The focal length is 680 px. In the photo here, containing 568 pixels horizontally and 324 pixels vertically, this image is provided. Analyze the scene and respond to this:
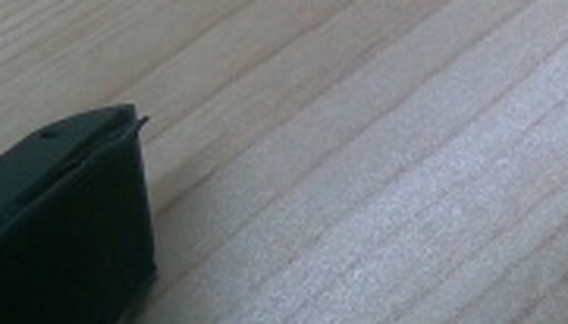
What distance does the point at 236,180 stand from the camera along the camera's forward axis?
0.105 meters

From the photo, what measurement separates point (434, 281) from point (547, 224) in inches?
0.72

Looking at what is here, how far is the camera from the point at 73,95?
0.376ft

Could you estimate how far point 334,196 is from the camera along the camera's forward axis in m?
0.101

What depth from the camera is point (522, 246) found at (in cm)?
9.4

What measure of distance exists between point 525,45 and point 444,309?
0.044 metres

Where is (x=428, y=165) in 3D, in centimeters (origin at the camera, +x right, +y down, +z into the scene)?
(2.2, 0.1, 10.0)

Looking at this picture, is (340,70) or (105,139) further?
(340,70)

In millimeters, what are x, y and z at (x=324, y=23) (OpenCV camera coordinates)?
(7, -23, 112)

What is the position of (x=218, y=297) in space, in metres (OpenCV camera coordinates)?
(-0.008, 0.018, 0.099)

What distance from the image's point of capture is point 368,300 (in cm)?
9.5

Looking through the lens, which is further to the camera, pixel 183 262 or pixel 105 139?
pixel 183 262

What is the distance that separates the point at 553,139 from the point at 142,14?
0.231 feet

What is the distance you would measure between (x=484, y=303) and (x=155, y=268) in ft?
0.150

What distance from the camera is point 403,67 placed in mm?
107

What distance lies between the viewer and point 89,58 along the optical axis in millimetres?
117

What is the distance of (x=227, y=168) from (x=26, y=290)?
0.135 ft

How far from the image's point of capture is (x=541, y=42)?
104mm

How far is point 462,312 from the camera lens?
9.2cm
